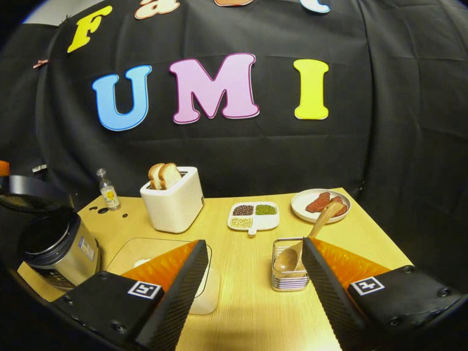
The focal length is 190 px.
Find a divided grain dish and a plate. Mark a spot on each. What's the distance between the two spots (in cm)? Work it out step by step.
Divided grain dish: at (254, 215), depth ≈ 58.5 cm
Plate: at (300, 204), depth ≈ 62.8 cm
Difference across the image ≈ 16.1 cm
Depth difference = 62.8 − 58.5 = 4.3 cm
Straight-line distance = √(difference across the image² + depth difference²) = √(16.1² + 4.3²) = 16.7 cm
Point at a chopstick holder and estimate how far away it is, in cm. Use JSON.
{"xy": [289, 284], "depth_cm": 28.6}
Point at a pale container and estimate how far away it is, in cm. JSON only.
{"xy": [209, 287], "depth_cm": 29.1}
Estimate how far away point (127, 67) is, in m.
0.64
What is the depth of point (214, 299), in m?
0.27
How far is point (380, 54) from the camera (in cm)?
70.0
